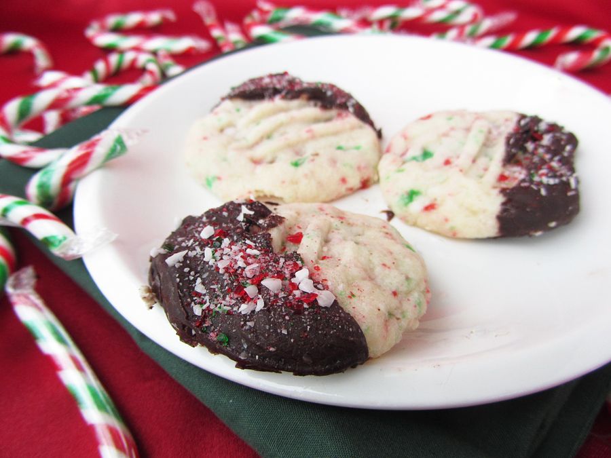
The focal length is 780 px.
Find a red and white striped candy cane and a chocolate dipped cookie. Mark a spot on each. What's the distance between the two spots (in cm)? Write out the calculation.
Red and white striped candy cane: pixel (140, 42), depth ≈ 28.7 cm
Chocolate dipped cookie: pixel (290, 286), depth ≈ 16.3 cm
Difference in the image plane ≈ 9.9 cm
Depth difference = 28.7 − 16.3 = 12.4 cm
Straight-line distance = √(difference in the image plane² + depth difference²) = √(9.9² + 12.4²) = 15.9 cm
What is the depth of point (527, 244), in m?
0.199
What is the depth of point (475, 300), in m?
0.189
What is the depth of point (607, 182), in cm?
20.6
